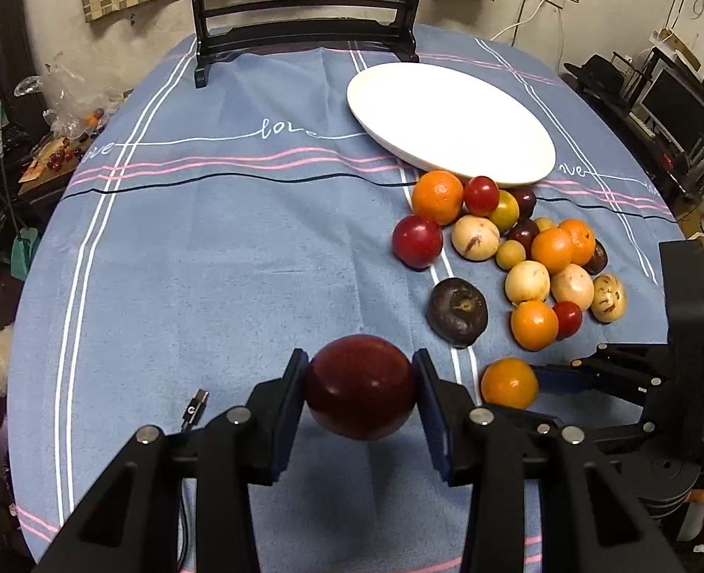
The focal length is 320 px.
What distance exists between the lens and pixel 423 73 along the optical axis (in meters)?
0.361

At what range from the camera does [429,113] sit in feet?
1.104

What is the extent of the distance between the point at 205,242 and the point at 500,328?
23.7cm

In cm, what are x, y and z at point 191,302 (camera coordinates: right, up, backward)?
(-11.4, -1.2, -20.4)

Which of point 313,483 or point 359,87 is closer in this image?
point 313,483

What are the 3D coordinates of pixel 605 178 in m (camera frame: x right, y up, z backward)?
(0.375, 0.155, -0.333)

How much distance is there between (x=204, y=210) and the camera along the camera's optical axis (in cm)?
24.0

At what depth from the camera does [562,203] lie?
0.964 feet

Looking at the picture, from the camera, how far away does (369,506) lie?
153 millimetres

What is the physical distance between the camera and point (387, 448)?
170mm

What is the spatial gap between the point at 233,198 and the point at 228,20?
1.047 meters

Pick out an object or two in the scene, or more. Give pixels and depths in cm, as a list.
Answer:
- round table (205, 258): 22.1 cm
- dark red round fruit (359, 392): 9.5 cm
- plug (195, 407): 17.3 cm
- empty white oval plate (451, 119): 33.5 cm
- cloth (290, 292): 21.5 cm
- dark wooden stand (308, 27): 37.8 cm

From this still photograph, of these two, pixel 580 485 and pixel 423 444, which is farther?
pixel 423 444

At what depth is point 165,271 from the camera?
21.2 cm

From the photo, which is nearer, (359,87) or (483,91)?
(359,87)

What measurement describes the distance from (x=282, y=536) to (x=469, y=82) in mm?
536

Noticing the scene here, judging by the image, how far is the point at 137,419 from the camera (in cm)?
16.2

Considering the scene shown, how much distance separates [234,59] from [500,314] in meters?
0.531
